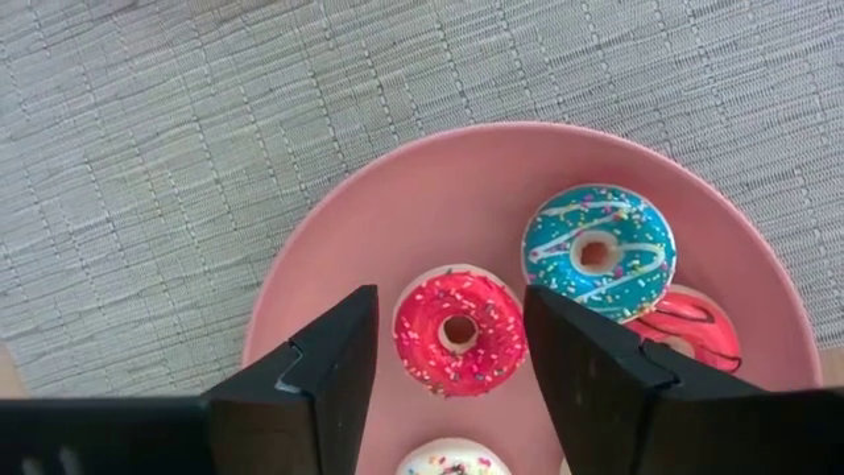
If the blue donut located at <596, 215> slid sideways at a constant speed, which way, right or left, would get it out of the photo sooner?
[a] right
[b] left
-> [a] right
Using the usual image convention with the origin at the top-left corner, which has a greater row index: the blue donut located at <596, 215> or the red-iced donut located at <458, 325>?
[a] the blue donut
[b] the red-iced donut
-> [b] the red-iced donut
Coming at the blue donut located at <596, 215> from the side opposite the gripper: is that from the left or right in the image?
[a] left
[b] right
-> [b] right
